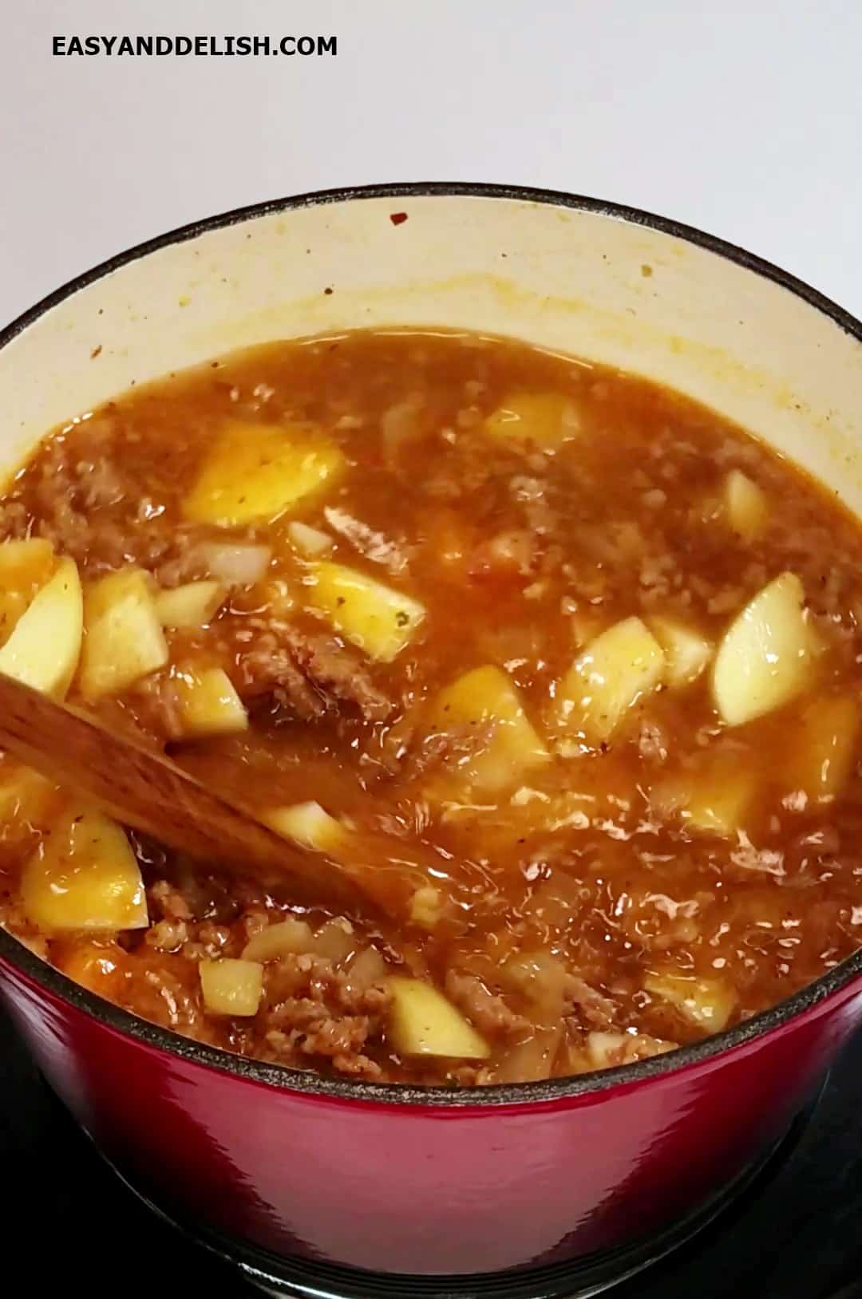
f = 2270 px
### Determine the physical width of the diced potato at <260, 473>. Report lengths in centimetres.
2.6 cm

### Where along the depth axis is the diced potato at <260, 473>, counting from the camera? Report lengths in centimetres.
57.1 cm

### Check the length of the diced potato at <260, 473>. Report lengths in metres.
0.041 m

